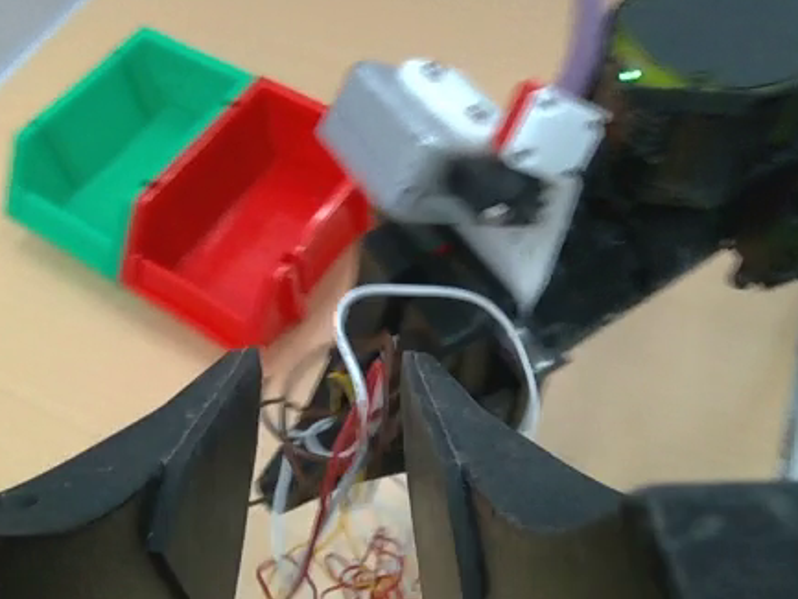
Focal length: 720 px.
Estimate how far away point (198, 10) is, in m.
0.714
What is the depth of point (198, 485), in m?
0.094
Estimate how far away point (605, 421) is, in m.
0.462
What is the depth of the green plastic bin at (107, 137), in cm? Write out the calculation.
Physical size ≈ 18.1 cm
Edges: (45, 236), (180, 42)
Size in pixels = √((180 - 45)² + (236 - 42)²) = 236 px
Distance from the camera = focal length × physical size / size in pixels = 720 × 18.1 / 236 = 55.2 cm
